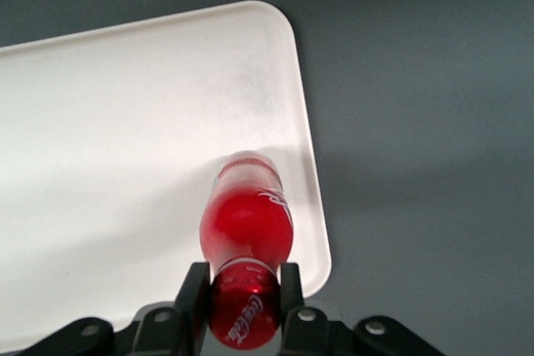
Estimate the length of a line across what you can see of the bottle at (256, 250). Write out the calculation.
Actual span ~ 4.2 cm
Edges: (202, 250), (289, 250)
Span in pixels = 289 - 202 = 87 px
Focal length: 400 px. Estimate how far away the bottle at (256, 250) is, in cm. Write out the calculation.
Depth = focal length * actual span / span in pixels = 400 * 4.2 / 87 = 19.3 cm
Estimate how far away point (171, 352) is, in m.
0.095
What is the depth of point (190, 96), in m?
0.342
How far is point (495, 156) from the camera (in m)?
0.362
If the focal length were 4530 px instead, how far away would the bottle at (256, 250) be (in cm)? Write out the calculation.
Depth = focal length * actual span / span in pixels = 4530 * 4.2 / 87 = 218.7 cm
